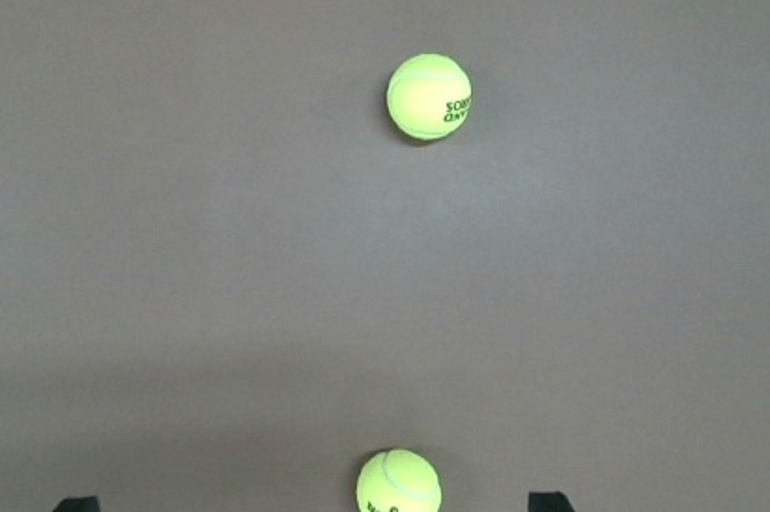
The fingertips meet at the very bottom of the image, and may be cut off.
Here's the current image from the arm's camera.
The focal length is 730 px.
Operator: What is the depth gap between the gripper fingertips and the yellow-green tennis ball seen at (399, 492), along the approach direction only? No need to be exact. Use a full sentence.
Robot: The yellow-green tennis ball seen at (399, 492) lies ahead of the gripper tips, along the gripper axis, by 0.37 m.
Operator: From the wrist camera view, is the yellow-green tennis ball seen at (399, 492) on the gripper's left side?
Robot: No.
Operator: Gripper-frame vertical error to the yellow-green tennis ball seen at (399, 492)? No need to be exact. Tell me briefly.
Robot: It's 0.17 m down.
